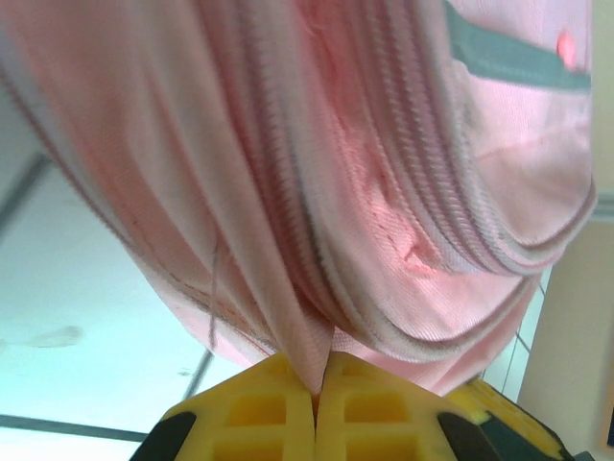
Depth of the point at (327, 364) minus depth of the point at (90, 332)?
Approx. -62 millimetres.
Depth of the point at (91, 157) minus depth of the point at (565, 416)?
Approx. -505 millimetres.
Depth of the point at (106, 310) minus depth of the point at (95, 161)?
Approx. 44 millimetres.
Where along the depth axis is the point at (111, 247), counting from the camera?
Approx. 145 millimetres.
